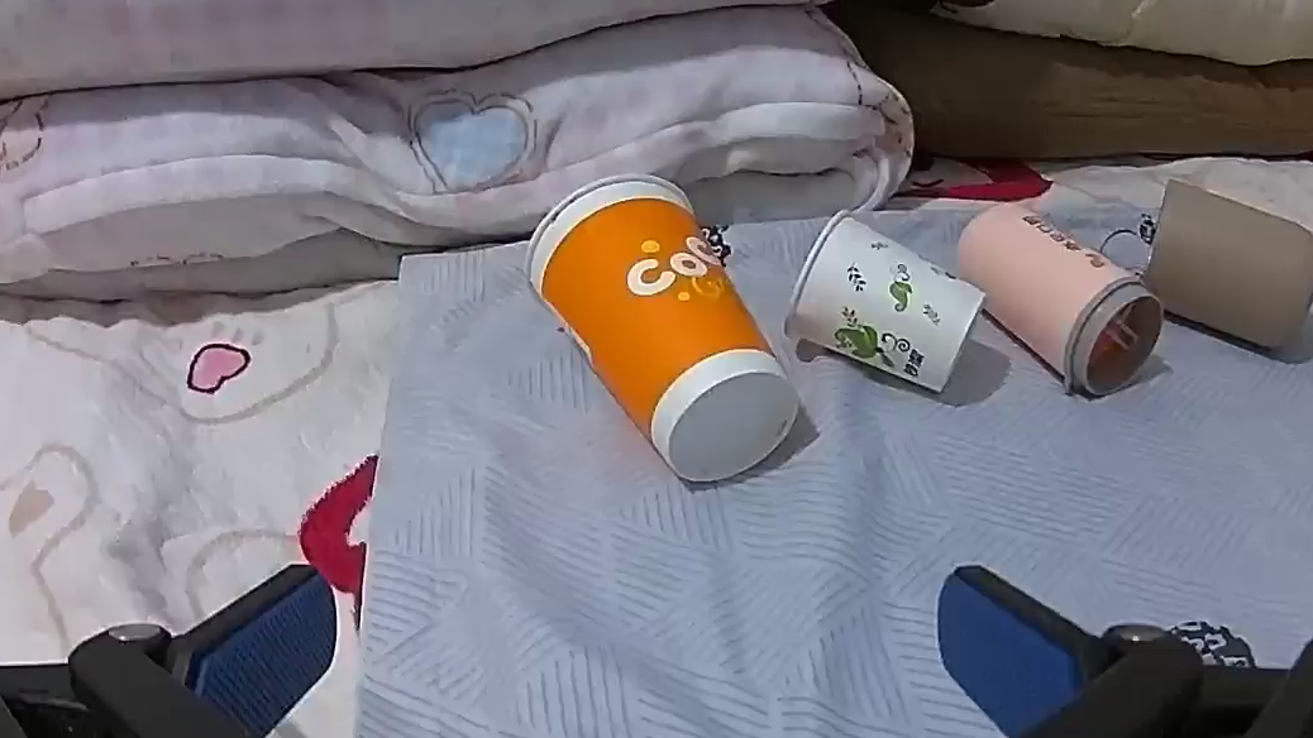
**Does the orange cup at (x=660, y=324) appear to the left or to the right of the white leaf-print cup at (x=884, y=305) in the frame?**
left

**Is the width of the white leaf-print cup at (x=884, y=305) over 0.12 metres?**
no

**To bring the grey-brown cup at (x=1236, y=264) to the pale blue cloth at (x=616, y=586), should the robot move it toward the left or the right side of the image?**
left

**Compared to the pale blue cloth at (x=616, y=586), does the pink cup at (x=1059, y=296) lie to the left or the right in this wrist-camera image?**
right

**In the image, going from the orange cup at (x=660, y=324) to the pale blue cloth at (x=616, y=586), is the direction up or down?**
down

